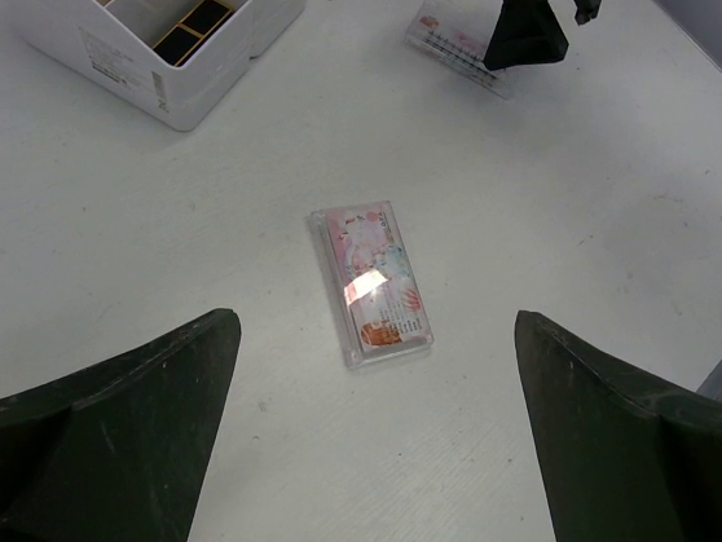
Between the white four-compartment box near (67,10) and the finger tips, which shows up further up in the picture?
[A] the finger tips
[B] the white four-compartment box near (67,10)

B

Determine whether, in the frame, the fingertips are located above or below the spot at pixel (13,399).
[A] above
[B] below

A

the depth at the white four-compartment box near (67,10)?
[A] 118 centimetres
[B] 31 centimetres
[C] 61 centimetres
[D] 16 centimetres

B

